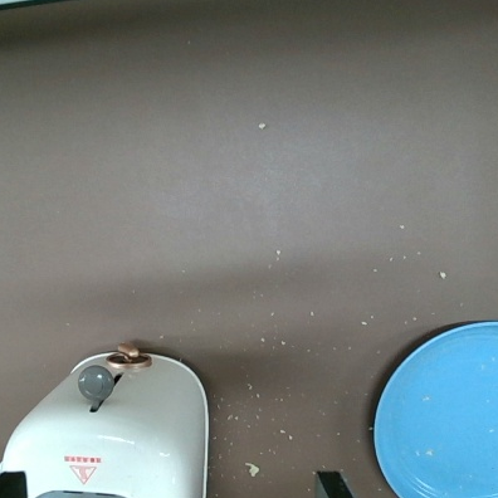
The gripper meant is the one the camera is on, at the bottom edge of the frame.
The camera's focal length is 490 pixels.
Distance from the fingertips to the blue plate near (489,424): 399 millimetres.
